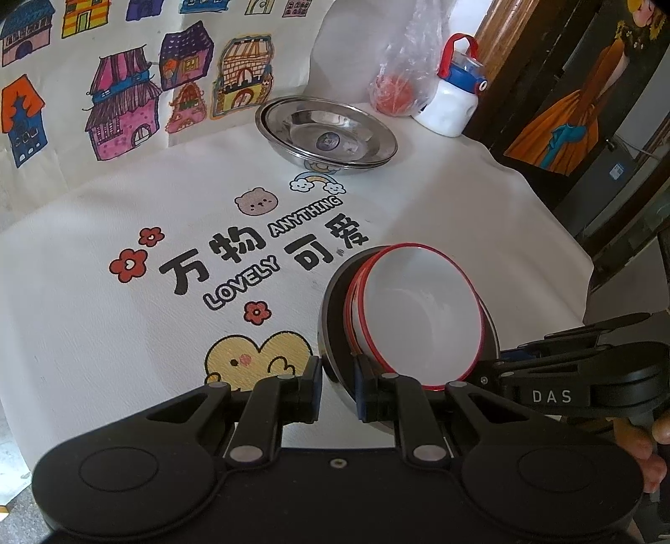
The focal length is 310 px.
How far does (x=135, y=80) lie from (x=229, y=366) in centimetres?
26.6

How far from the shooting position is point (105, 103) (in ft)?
0.61

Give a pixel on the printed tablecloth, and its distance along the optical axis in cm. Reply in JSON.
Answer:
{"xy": [126, 335], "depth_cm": 17.3}

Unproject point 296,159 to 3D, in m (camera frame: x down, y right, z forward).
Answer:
(-0.136, -0.044, 0.309)

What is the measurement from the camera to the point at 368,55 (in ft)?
1.30

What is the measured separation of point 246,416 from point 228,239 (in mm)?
193

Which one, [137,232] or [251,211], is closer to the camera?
[137,232]

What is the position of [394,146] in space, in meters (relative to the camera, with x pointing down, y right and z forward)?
(-0.170, 0.068, 0.343)

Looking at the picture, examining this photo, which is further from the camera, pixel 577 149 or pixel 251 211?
pixel 577 149

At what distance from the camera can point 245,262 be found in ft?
0.77

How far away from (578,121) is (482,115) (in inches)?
22.65

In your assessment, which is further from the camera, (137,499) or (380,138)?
(380,138)

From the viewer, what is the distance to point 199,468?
51 millimetres

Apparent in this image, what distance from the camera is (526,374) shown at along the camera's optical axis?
0.434 ft

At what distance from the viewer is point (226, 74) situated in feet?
0.87

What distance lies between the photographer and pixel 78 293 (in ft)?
0.56

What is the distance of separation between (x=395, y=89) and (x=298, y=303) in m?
0.40

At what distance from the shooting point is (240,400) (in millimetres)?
92
